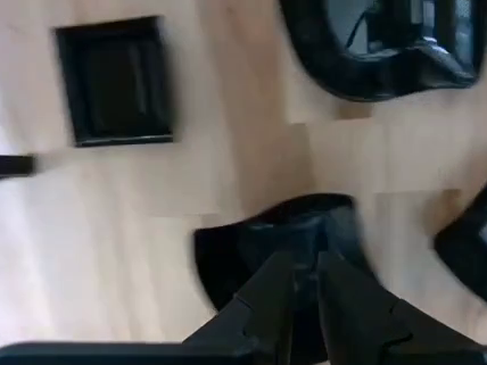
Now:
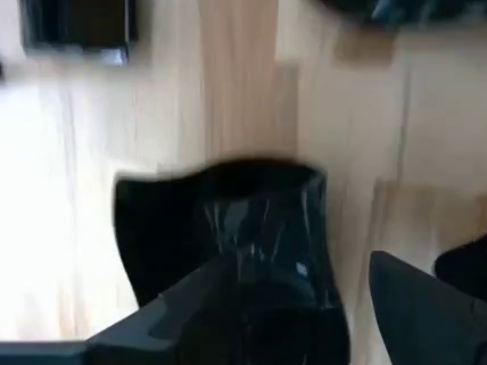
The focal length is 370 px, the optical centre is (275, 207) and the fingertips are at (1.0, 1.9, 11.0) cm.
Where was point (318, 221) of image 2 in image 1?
[353, 230]
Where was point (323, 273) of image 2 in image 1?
[363, 264]
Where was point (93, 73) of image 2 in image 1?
[131, 151]
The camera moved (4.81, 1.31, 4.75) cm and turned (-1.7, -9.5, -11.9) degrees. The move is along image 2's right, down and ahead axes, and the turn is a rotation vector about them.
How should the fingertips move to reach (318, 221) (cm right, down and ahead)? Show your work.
Same point in image 1: (353, 230)
Lens distortion: small
Corrected for the turn = (353, 230) rotated by (1.7, 9.5, 11.9) degrees = (414, 243)
Shift in x = 414 - 318 = 96 px
Pixels from centre = 414 - 275 = 139 px
Depth = (focal length × move right - pixels from centre × move ahead) / shift = (370 × 4.81 - 139 × 4.75) / 96 = (1779.7 - 660.25) / 96 = 1119.45 / 96 = 11.7 cm
Right of the camera = (x - centre x) × depth / focal length = (318 - 275) × 11.7 / 370 = 1.4 cm
Down from the camera = (y - centre y) × depth / focal length = (221 - 207) × 11.7 / 370 = 0.4 cm
Offset = (right, down, depth) - fingertips = (1.4, 0.4, 11.7) - (1.0, 1.9, 11.0) = (0.4, -1.5, 0.7) cm
Between the fingers? maybe
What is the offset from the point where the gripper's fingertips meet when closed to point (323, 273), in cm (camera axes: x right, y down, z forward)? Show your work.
Same point in image 1: (363, 264)
Lens distortion: small
Corrected for the turn = (363, 264) rotated by (1.7, 9.5, 11.9) degrees = (416, 280)
Shift in x = 416 - 323 = 93 px
Pixels from centre = 416 - 275 = 141 px
Depth = (focal length × move right - pixels from centre × move ahead) / shift = (370 × 4.81 - 141 × 4.75) / 93 = (1779.7 - 669.75) / 93 = 1109.95 / 93 = 11.9 cm
Right of the camera = (x - centre x) × depth / focal length = (323 - 275) × 11.9 / 370 = 1.5 cm
Down from the camera = (y - centre y) × depth / focal length = (273 - 207) × 11.9 / 370 = 2.1 cm
Offset = (right, down, depth) - fingertips = (1.5, 2.1, 11.9) - (1.0, 1.9, 11.0) = (0.5, 0.2, 0.9) cm
Between the fingers? maybe
